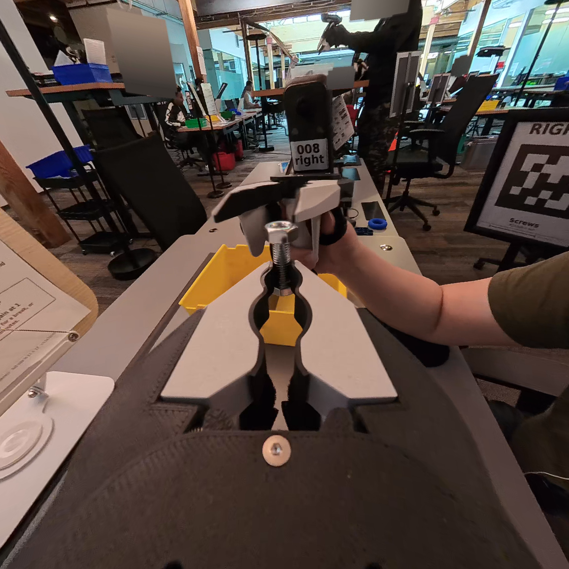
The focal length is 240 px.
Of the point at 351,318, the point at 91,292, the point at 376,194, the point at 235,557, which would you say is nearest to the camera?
the point at 235,557

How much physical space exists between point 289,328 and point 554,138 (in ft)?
2.315

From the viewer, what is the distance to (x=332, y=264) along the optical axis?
305mm

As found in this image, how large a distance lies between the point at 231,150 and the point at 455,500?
5.223m

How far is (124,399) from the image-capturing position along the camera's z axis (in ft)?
0.210

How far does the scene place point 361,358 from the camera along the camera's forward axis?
74 millimetres

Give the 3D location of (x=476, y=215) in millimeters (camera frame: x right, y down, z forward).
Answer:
(564, -202, 700)

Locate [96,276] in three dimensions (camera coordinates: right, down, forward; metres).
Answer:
(-1.558, -0.065, 1.975)

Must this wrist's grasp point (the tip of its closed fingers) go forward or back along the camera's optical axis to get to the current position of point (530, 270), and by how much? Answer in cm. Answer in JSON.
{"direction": "forward", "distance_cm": 15.5}

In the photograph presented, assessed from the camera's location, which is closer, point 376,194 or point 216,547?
point 216,547

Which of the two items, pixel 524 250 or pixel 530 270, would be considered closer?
pixel 530 270

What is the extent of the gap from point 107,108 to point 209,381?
366.9 cm

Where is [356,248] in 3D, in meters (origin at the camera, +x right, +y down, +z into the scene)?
(0.092, -0.045, 0.302)

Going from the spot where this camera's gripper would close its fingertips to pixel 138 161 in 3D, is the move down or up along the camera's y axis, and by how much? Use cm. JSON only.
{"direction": "up", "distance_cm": 46.4}

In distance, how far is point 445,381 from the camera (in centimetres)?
38.2

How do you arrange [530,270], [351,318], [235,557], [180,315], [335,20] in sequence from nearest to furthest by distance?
[235,557] < [351,318] < [530,270] < [180,315] < [335,20]

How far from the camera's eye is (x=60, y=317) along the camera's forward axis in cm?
32.1

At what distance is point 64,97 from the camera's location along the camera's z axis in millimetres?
1748

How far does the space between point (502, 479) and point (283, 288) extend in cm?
38.1

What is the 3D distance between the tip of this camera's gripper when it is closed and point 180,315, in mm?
462

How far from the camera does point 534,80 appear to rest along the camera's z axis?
14.090 feet

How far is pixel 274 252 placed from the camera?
12.8cm

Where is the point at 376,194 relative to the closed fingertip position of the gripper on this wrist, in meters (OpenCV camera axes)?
(0.444, -0.417, 0.995)

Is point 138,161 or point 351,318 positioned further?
point 138,161

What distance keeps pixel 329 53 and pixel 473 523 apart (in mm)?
2447

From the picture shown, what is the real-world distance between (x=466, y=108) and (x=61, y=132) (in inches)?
109.09

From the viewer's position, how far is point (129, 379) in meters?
0.069
